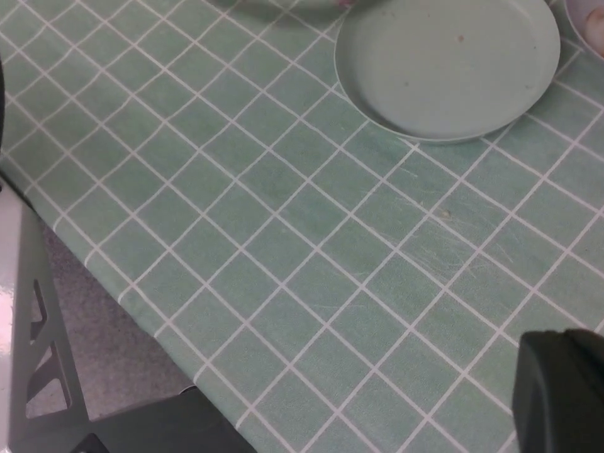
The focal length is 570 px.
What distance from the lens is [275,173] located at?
1.622 ft

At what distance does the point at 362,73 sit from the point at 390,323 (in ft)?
0.753

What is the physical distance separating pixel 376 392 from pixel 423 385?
34mm

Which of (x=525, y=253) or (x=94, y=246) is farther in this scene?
(x=94, y=246)

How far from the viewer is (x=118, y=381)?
125.9cm

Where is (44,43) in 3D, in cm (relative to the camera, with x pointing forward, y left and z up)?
(61.7, 26.7, 19.1)

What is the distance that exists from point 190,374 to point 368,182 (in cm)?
20.7

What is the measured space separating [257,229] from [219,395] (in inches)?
5.29

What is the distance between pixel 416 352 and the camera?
407 mm

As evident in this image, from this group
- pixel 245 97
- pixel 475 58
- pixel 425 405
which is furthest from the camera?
pixel 245 97

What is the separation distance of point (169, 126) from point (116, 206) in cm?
8.9

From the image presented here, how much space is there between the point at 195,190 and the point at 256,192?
0.056 metres

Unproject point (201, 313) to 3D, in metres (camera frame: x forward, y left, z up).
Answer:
(0.455, 0.079, -0.068)

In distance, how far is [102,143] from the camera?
54.6 centimetres

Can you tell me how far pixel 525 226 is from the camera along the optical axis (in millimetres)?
429

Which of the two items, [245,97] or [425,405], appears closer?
[425,405]

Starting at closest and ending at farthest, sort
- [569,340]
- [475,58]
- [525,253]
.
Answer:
[569,340] < [525,253] < [475,58]

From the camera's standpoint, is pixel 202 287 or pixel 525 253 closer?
pixel 525 253

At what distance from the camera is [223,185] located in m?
0.500

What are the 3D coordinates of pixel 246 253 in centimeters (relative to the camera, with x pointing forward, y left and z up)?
(46.8, 4.5, -2.2)

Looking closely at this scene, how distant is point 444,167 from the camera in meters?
0.464

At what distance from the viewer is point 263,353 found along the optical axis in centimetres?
43.0

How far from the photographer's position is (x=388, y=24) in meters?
0.531
